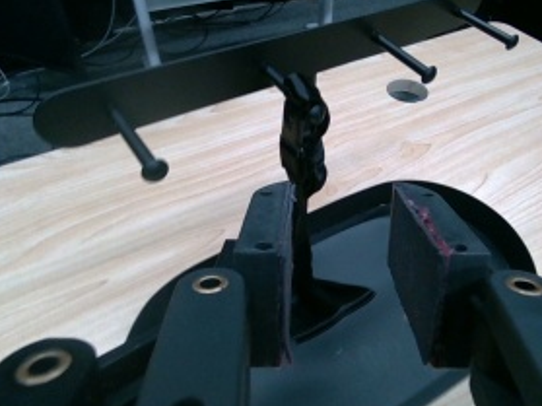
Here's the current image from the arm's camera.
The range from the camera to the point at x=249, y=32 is one hundred eighty-nine centimetres.
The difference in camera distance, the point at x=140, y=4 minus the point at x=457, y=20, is one hundred twenty-one centimetres.
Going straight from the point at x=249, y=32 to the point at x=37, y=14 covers eighty-six centimetres.
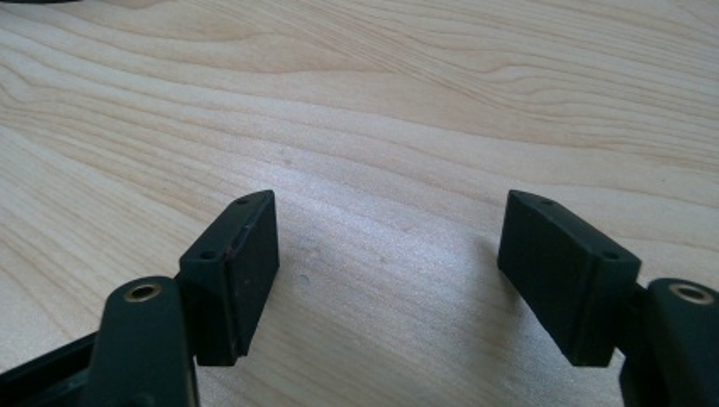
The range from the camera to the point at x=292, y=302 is ten centimetres.
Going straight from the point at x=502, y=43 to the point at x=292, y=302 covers thirteen centimetres.
